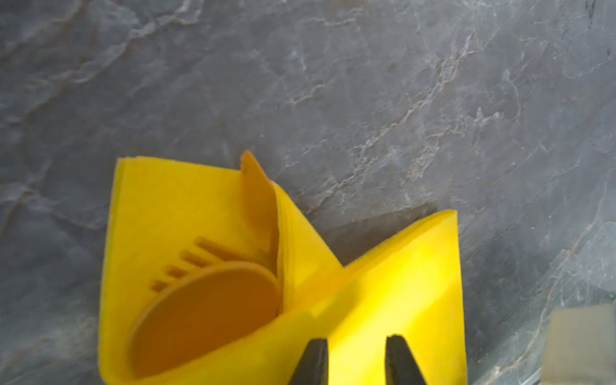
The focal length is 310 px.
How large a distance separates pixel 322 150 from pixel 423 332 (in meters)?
0.093

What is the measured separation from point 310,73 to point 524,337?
8.91 inches

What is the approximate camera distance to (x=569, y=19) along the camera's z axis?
0.499 ft

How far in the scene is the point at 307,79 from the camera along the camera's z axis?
0.351 ft

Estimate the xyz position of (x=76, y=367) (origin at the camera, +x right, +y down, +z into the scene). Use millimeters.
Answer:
(-66, 47, 102)

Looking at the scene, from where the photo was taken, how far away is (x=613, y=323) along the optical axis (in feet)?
0.261

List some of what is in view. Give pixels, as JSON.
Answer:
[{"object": "utensils", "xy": [210, 314]}]

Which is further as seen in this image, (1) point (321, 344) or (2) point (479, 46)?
(2) point (479, 46)

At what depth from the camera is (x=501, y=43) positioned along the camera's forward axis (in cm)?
13.7

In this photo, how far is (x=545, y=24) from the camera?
0.146m

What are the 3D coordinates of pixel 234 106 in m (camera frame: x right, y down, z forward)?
(-0.022, -0.025, 0.101)

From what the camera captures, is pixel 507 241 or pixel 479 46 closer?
pixel 479 46

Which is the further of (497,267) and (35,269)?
(497,267)

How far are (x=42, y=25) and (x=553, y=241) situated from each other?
0.267 m

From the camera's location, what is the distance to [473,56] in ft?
0.433

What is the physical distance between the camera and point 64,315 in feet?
0.321

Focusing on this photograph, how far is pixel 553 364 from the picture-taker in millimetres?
81

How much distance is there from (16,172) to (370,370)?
4.91 inches
